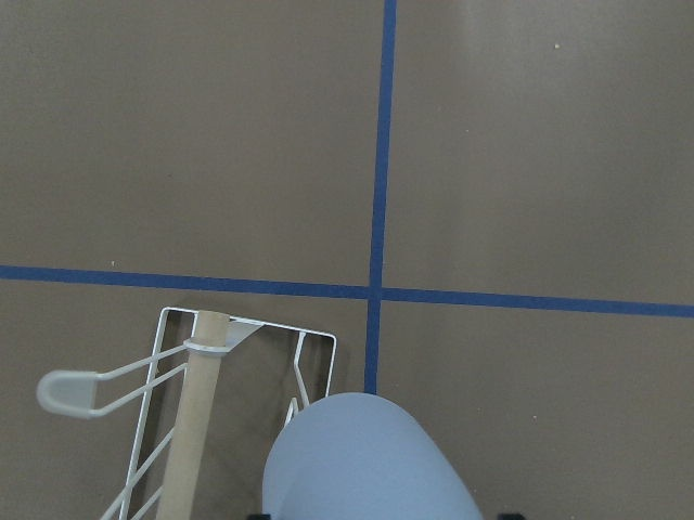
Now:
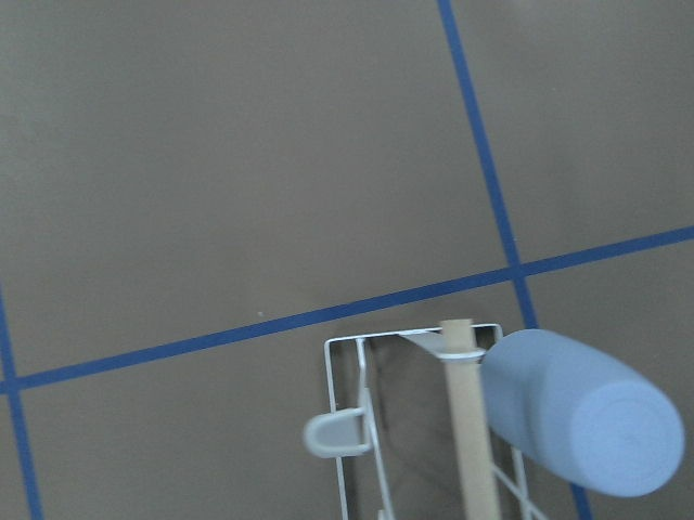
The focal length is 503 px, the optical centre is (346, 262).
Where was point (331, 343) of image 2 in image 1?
[170, 311]
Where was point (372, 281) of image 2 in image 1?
[232, 262]
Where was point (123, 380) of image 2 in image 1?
out of view
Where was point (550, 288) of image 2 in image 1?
[401, 318]
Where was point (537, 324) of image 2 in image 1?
[377, 347]
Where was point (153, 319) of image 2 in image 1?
out of view
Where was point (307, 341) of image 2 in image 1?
[148, 303]
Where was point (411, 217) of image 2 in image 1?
[289, 210]
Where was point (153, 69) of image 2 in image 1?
out of view
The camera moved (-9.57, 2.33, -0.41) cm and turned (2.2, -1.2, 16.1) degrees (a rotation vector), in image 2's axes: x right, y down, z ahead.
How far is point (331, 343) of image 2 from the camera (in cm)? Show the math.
Same point in image 1: (170, 311)
Lens distortion: small
Corrected for the turn = (170, 311) rotated by (-2.2, 1.2, -16.1) degrees = (204, 375)
Parallax in x = 204 - 331 = -127 px
Pixels from centre = 204 - 346 = -142 px
Depth = (focal length × move right - pixels from centre × move ahead) / parallax = (503 × (-9.57) - (-142) × (-0.41)) / (-127) = (-4813.71 - 58.22) / (-127) = -4871.93 / (-127) = 38.4 cm
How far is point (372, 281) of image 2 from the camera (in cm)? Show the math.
Same point in image 1: (232, 262)
Lens distortion: small
Corrected for the turn = (232, 262) rotated by (-2.2, 1.2, -16.1) degrees = (250, 311)
Parallax in x = 250 - 372 = -122 px
Pixels from centre = 250 - 346 = -96 px
Depth = (focal length × move right - pixels from centre × move ahead) / parallax = (503 × (-9.57) - (-96) × (-0.41)) / (-122) = (-4813.71 - 39.36) / (-122) = -4853.07 / (-122) = 39.8 cm
